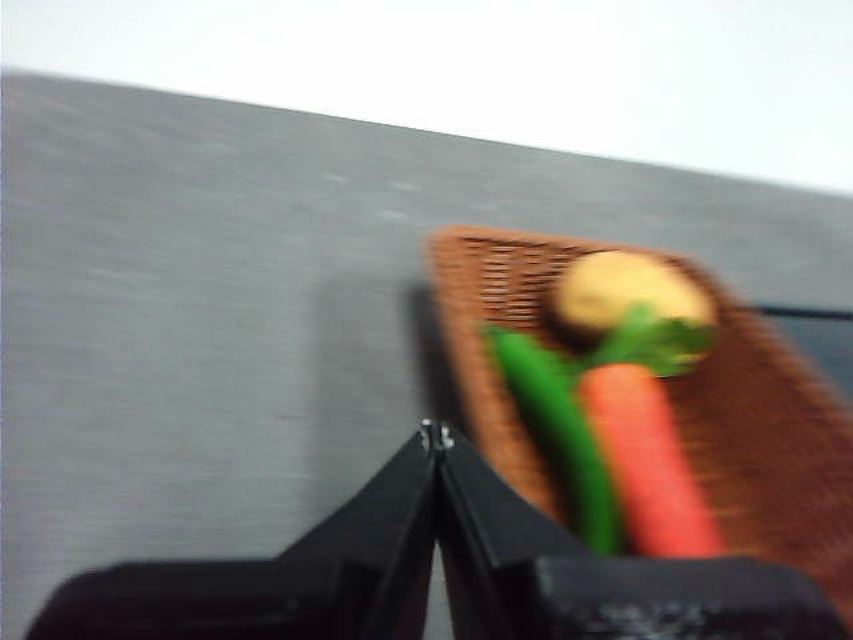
From the wrist camera, does the green pepper at [540, 379] show up left or right of the gripper? -> Right, as far as I can tell.
How far does the hand have to reach forward to get level with the green pepper at [540, 379], in cm? -> Close to 15.6 centimeters.
The distance from the gripper fingertips to the wicker basket at [765, 430] is what, in cm? -> The wicker basket at [765, 430] is 25.2 centimeters away.
Check whether the end effector's approach axis comes within 5 centimeters of the yellow-brown potato at [603, 283]. -> no
The carrot at [668, 516] closer than 10 centimeters to the fingertips? -> no
Along the approach direction, how far is the yellow-brown potato at [603, 283] past the fingertips, in cm? -> The yellow-brown potato at [603, 283]: 21.9 centimeters.
